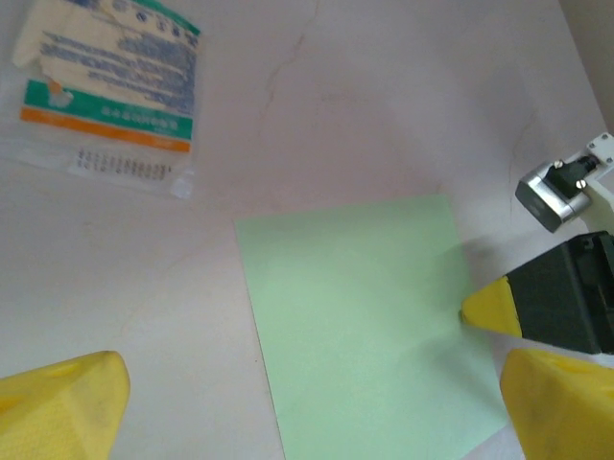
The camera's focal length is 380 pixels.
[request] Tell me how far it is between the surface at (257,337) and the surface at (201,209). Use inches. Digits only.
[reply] 3.2
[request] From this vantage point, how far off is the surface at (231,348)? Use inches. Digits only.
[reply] 8.2
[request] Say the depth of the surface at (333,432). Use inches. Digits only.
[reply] 8.9
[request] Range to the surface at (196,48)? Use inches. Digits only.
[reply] 9.3
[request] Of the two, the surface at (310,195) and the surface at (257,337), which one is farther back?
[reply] surface at (310,195)
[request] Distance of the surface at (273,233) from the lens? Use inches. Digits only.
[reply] 9.4
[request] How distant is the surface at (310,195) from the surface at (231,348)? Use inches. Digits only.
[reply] 4.4
